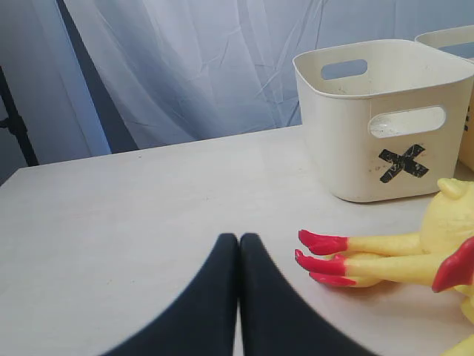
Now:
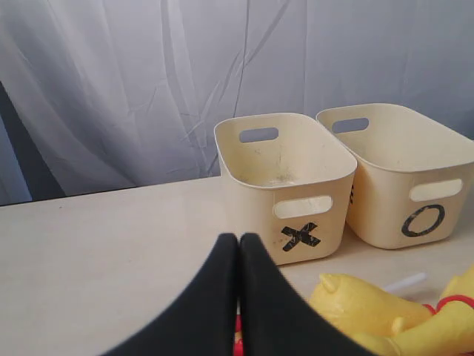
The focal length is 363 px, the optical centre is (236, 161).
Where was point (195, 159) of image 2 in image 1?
[271, 115]
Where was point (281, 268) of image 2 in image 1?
[377, 205]
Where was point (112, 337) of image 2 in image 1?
[190, 264]
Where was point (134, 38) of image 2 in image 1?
out of view
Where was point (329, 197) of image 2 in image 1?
[440, 109]
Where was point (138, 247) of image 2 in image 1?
[214, 187]
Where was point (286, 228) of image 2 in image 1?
[385, 151]
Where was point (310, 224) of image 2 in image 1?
[416, 146]
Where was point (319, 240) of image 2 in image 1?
[427, 169]
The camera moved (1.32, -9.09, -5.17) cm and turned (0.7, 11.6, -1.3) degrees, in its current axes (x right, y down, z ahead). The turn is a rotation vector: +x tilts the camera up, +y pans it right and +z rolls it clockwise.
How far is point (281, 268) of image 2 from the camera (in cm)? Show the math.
Match in image 1: (377, 205)
Lens distortion: small
Without the rotation = (377, 205) rotated by (-0.7, -11.6, 1.3) degrees = (297, 209)
Disparity in y = 209 - 268 = -59 px
Pixels from centre = 209 - 161 = 48 px
Depth = (focal length · move down - pixels from centre · move ahead) / disparity = (363 · (-9.09) - 48 · (-5.17)) / (-59) = (-3299.67 - (-248.16)) / (-59) = -3051.51 / (-59) = 51.7 cm
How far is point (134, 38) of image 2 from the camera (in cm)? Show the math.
Match in image 1: out of view, so can't triangulate
Depth by eye ≈ 75.2 cm
